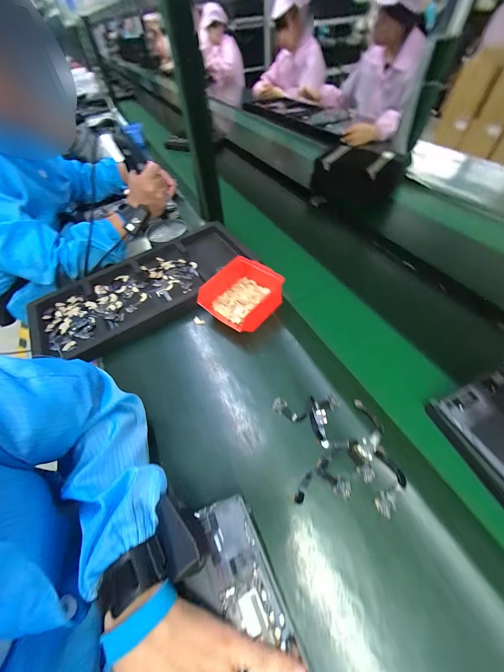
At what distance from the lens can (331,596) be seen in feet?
0.850

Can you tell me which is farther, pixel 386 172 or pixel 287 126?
pixel 287 126

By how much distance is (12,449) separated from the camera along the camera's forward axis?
0.208 m

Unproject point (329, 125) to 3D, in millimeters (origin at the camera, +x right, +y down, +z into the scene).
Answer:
(337, -912, 1049)

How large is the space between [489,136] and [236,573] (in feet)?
8.200

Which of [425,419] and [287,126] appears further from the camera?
[287,126]

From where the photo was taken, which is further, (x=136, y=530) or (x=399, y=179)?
(x=399, y=179)

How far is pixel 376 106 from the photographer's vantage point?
3.533 ft

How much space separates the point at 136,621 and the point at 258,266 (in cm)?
47.7

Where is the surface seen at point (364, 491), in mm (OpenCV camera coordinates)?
(144, 198, 308)

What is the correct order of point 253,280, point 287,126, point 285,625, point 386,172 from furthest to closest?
point 287,126 → point 386,172 → point 253,280 → point 285,625

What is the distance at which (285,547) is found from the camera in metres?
0.287

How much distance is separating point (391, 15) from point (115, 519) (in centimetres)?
158.0

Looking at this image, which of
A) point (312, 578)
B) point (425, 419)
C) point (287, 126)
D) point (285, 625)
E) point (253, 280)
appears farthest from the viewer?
point (287, 126)

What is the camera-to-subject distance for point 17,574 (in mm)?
151

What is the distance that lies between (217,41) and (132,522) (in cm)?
262.7

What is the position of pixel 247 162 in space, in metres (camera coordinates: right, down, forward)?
(-0.019, -0.795, 1.109)

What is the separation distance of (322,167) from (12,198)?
2.611 feet

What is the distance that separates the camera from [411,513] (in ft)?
0.956

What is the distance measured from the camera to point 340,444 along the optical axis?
13.34 inches

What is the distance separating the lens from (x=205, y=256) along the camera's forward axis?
634mm

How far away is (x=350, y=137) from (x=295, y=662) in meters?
1.360

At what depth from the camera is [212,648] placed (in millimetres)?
209
